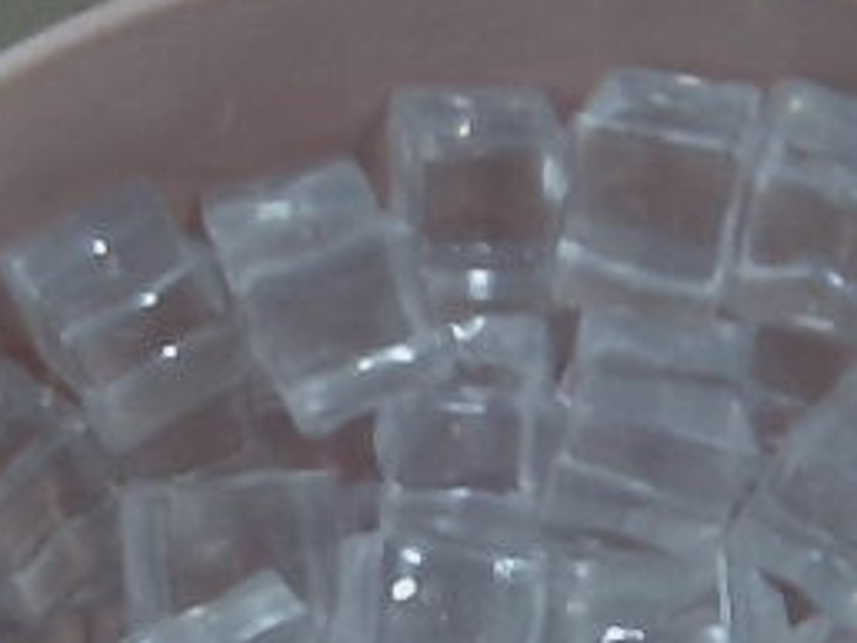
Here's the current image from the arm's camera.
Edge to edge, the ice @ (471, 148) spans 0.021 metres.
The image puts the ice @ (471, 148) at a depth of 0.189 metres.
